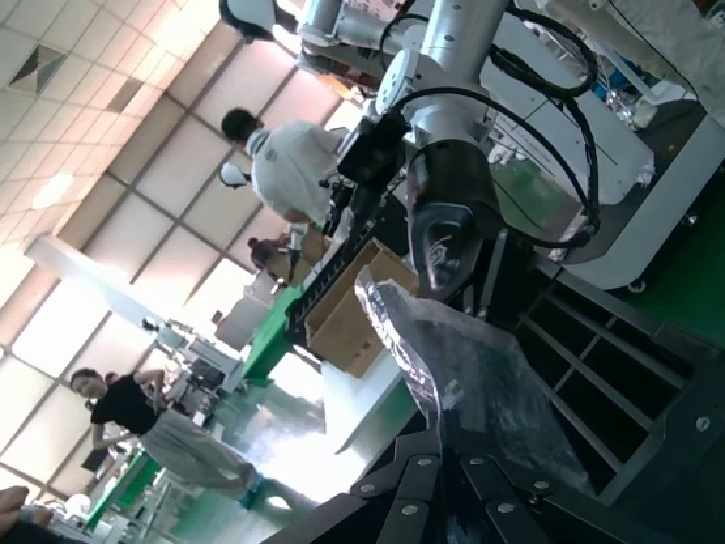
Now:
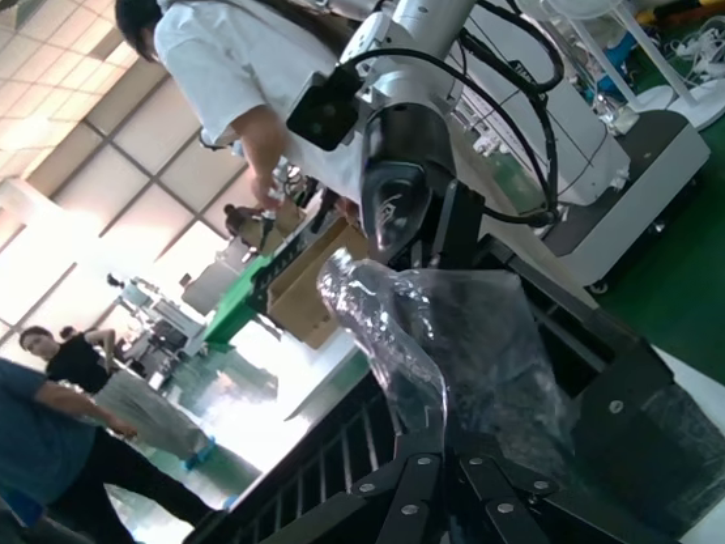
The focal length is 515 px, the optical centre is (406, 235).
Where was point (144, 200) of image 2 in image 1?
[170, 243]
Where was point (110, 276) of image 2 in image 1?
[145, 321]
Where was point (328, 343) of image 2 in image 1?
[371, 370]
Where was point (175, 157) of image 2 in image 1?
[197, 198]
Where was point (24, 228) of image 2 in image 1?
[59, 282]
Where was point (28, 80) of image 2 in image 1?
[51, 140]
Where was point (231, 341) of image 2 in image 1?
[270, 375]
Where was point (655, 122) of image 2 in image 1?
[674, 113]
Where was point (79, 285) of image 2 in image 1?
[115, 332]
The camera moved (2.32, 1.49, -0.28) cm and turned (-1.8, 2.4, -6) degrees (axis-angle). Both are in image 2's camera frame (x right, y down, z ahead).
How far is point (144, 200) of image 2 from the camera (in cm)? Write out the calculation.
Match in image 1: (170, 243)
Lens distortion: small
Corrected for the turn = (170, 243) rotated by (1.8, -2.4, 6) degrees = (145, 200)
Disparity in x = 145 − 144 = 1 px, too small to triangulate
Estimated depth ≈ 623.9 cm
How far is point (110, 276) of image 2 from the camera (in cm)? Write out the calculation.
Match in image 1: (145, 321)
Lens distortion: small
Corrected for the turn = (145, 321) rotated by (1.8, -2.4, 6) degrees = (111, 277)
Disparity in x = 111 − 110 = 1 px, too small to triangulate
Estimated depth ≈ 603.7 cm
